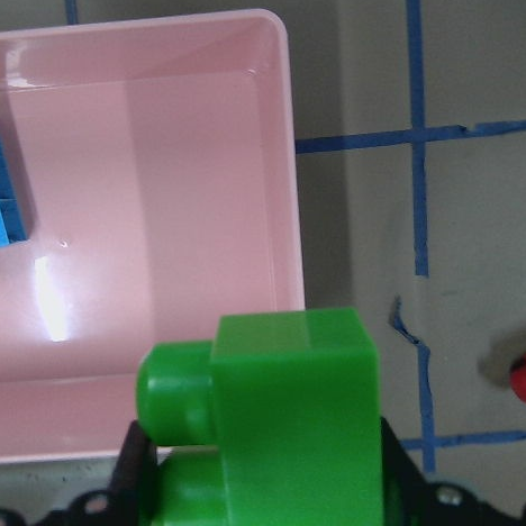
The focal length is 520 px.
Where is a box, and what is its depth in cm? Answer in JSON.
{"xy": [145, 129], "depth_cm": 38.2}
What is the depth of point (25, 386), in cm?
40.4
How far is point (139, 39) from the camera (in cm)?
29.4
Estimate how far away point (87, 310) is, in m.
0.40
